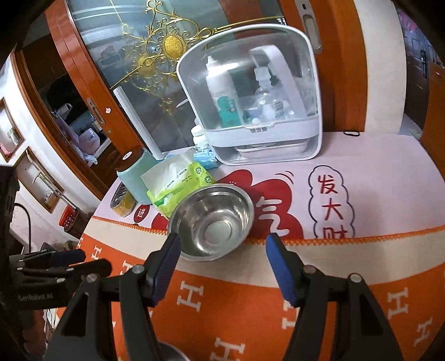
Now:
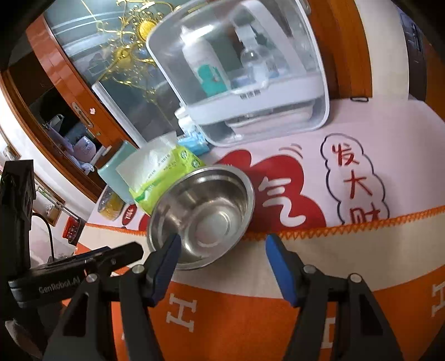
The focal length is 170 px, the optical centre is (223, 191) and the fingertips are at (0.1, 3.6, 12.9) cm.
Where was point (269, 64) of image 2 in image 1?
[277, 104]
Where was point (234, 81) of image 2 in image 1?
[246, 111]
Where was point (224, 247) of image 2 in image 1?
[227, 248]
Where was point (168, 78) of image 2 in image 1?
[190, 100]
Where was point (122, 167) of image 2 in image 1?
[146, 176]
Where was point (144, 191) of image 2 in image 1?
[163, 197]
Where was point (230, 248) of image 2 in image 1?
[233, 249]
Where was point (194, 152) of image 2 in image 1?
[205, 167]
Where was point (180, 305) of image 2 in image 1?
[189, 290]
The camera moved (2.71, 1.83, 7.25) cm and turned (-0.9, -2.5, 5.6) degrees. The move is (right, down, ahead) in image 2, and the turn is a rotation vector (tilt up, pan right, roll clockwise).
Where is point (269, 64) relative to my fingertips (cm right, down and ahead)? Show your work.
Match in image 1: (277, 104)
Lens distortion: too large to triangulate
Depth ≈ 20.2 cm
Right of the camera ≈ 7.2 cm
Down from the camera ≈ -19.8 cm
From the fingertips = (right, down, depth) − fingertips = (7.2, -19.8, 20.2) − (0.1, 3.6, 12.9) = (7.1, -23.4, 7.3) cm
Would closing now pinch that exact spot? no
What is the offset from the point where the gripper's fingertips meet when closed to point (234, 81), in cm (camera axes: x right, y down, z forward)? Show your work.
Match in image 1: (246, 111)
Lens distortion: too large to triangulate
Depth ≈ 25.2 cm
Right of the camera ≈ 1.9 cm
Down from the camera ≈ -19.2 cm
From the fingertips = (right, down, depth) − fingertips = (1.9, -19.2, 25.2) − (0.1, 3.6, 12.9) = (1.8, -22.8, 12.3) cm
Would closing now pinch that exact spot? no
